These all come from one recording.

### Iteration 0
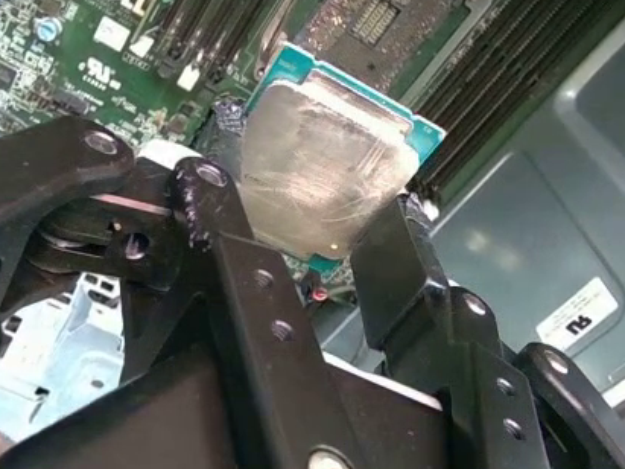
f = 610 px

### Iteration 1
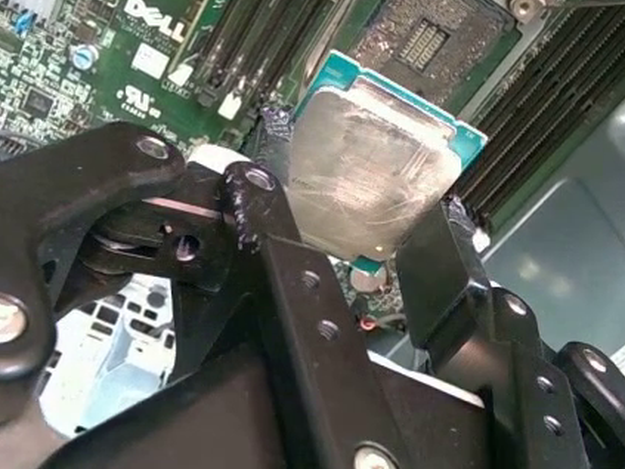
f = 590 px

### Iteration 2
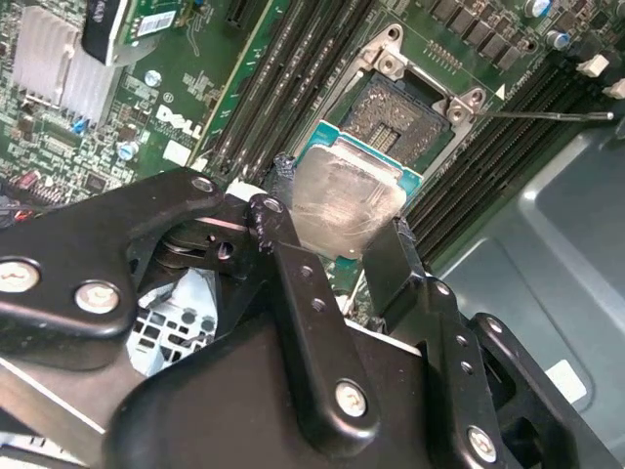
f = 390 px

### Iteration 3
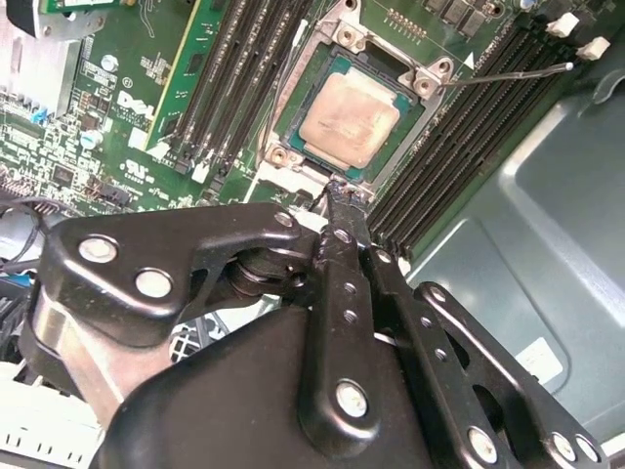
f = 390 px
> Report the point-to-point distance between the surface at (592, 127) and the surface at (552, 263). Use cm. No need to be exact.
7 centimetres.
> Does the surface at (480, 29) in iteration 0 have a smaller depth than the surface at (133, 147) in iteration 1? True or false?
False.
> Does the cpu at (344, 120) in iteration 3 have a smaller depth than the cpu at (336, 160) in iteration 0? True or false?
False.
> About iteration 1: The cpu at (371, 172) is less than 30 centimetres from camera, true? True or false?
True.
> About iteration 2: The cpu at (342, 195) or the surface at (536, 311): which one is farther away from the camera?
The surface at (536, 311).
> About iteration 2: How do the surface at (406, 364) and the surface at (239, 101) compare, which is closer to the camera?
The surface at (406, 364).
